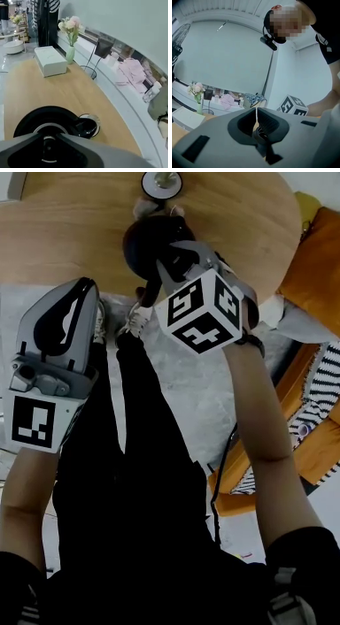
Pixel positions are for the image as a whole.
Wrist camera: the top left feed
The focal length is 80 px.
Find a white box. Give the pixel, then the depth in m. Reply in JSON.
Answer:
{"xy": [50, 60], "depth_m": 0.417}

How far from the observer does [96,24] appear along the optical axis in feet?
3.573

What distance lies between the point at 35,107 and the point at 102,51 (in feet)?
3.033

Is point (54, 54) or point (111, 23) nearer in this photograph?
point (54, 54)

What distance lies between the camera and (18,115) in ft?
0.775

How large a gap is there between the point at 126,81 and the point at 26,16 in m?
2.819

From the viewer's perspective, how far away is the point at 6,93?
0.914 feet

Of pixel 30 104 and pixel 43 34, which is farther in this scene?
pixel 43 34

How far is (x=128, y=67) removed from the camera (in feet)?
2.685

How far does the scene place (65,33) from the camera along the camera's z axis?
0.497m

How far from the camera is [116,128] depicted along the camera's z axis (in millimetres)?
344

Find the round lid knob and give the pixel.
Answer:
[48, 148]

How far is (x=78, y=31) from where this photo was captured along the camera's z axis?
0.469m

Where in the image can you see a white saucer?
(97,131)

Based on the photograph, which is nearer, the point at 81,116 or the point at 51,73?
the point at 81,116

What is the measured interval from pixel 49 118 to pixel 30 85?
1.083 ft

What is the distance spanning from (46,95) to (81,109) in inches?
6.59

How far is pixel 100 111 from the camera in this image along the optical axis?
0.376 m

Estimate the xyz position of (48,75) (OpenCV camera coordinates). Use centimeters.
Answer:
(-18.7, -5.0, 42.9)

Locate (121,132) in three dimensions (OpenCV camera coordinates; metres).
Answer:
(0.173, 0.195, 0.336)

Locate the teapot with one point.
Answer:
(26, 121)
